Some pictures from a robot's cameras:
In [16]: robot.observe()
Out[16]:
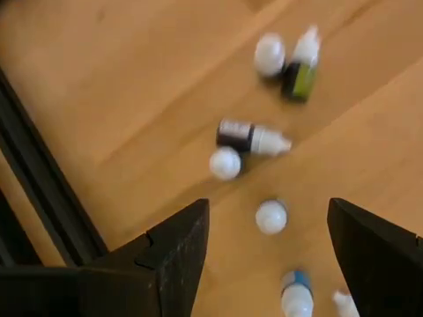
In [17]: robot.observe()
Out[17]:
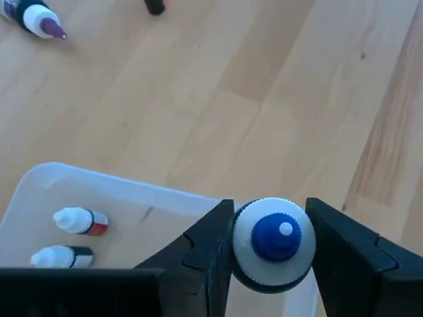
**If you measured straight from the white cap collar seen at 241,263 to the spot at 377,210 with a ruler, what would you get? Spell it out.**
One hundred seventy-four millimetres.

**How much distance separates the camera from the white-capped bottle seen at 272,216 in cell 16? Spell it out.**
One hundred seventy-five millimetres.

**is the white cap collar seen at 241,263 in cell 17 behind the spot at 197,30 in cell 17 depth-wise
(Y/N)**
N.

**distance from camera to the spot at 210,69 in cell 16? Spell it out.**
Two hundred five millimetres.

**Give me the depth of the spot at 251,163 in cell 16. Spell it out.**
One hundred ninety-five millimetres.

